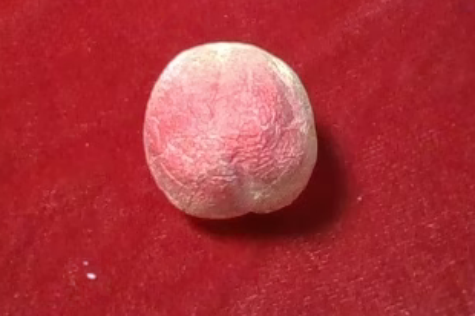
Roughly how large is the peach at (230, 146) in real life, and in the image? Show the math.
True span ~ 6.6 cm
Opposite edges: (217, 43), (240, 215)
Span in the image = sqrt((240 - 217)**2 + (215 - 43)**2) = 174 px
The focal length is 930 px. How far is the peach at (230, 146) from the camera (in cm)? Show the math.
Distance = focal length * true span / span in the image = 930 * 6.6 / 174 = 35.3 cm
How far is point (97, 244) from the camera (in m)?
0.379
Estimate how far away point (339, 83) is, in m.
0.419
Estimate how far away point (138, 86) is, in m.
0.420
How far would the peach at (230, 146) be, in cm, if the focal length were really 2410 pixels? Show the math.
Distance = focal length * true span / span in the image = 2410 * 6.6 / 174 = 91.4 cm
